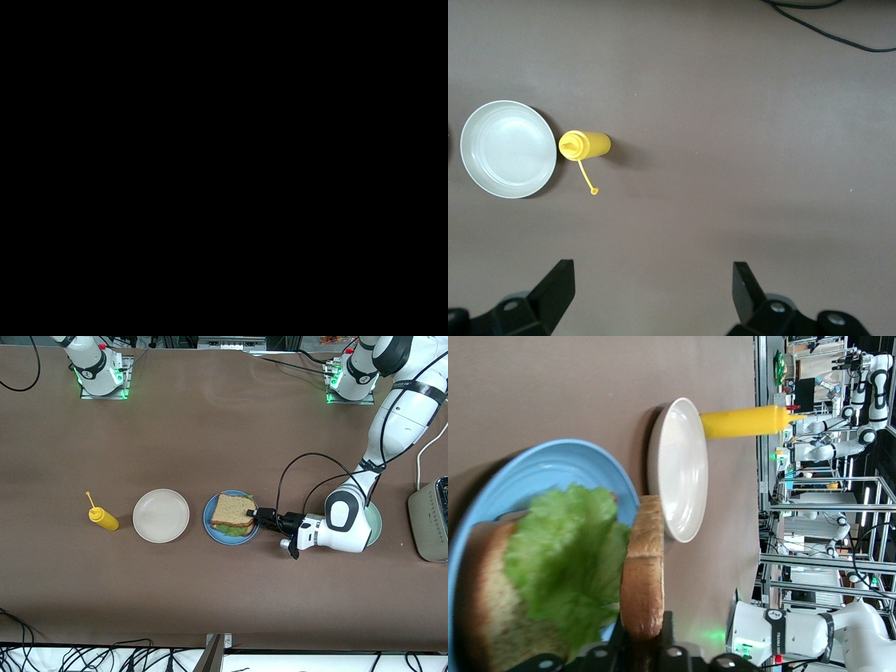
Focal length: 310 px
1. Need the farther of the spot at pixel (814,633) and the lettuce at (570,560) from the camera.
The spot at pixel (814,633).
2. Range to the spot at pixel (590,604)? [mm]
~207 millimeters.
3. How far back from the lens is the spot at pixel (491,620)? [mm]
~159 millimeters.
4. Estimate how far from the lens the spot at pixel (594,389) is. [mm]
~285 millimeters.
